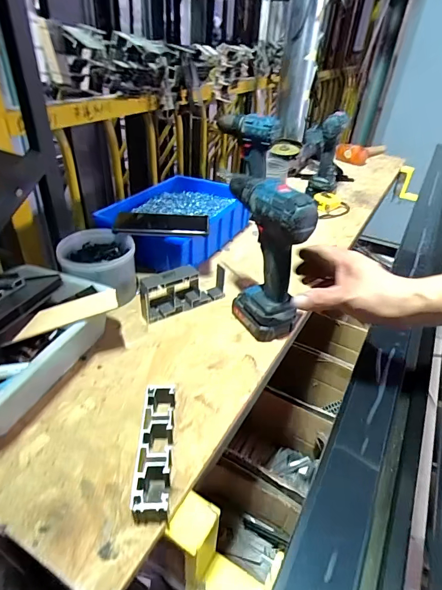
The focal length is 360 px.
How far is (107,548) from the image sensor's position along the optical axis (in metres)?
0.311

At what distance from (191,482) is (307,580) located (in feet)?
0.422

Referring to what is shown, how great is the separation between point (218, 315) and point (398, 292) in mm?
275

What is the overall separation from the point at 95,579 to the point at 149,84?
924 millimetres

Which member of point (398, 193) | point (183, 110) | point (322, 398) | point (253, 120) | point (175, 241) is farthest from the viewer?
point (398, 193)

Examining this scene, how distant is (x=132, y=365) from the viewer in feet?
1.590

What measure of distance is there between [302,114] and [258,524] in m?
1.363

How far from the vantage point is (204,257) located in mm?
709

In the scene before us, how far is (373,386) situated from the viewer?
0.464 m

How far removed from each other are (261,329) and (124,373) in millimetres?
199

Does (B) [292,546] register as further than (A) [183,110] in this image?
No

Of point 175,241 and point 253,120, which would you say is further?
point 253,120

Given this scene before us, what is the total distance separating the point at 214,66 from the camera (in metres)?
1.019

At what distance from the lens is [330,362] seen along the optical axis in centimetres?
107.2

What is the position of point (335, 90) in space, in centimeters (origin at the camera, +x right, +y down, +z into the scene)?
(68.9, -123.1, 216.2)

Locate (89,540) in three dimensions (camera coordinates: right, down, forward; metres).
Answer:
(-0.115, 0.216, 0.315)

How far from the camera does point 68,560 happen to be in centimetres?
30.1

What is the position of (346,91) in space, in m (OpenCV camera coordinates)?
(0.829, -1.343, 2.377)

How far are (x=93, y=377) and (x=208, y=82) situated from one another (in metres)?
0.963

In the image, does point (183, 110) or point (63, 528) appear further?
point (183, 110)

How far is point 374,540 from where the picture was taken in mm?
340

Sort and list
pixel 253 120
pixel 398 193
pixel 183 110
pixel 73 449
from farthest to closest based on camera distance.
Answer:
1. pixel 398 193
2. pixel 183 110
3. pixel 253 120
4. pixel 73 449

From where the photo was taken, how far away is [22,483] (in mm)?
352
